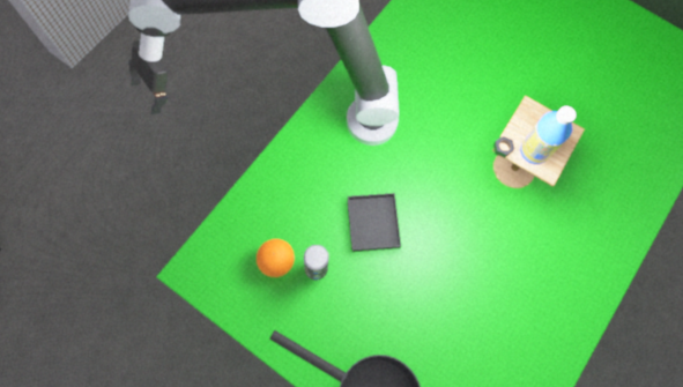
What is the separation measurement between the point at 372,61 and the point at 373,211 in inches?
15.63

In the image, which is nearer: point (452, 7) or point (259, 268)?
point (259, 268)

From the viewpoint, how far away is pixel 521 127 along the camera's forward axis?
1.325 meters

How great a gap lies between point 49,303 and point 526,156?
1.844m

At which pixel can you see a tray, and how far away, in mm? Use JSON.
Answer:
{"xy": [373, 222], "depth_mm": 1437}

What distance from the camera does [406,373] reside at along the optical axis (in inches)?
51.69

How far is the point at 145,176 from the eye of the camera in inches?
96.32

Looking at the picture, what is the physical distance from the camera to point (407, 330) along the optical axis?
1.365 metres

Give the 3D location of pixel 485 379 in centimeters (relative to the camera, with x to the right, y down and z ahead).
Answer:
(31.3, 40.2, 133.9)

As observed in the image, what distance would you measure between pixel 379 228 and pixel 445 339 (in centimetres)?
28.7

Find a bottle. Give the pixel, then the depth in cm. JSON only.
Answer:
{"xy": [547, 136], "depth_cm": 117.6}

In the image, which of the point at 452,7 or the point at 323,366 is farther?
the point at 452,7

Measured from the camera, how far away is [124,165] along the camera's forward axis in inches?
96.74

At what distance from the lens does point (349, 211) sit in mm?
1420

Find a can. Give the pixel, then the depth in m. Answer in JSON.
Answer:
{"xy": [316, 262], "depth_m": 1.270}

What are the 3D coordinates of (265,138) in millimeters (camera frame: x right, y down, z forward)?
(-316, -231, 2515)

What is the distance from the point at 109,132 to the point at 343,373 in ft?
5.568

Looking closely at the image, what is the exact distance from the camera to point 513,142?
1.291 metres

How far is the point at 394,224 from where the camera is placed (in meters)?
1.437
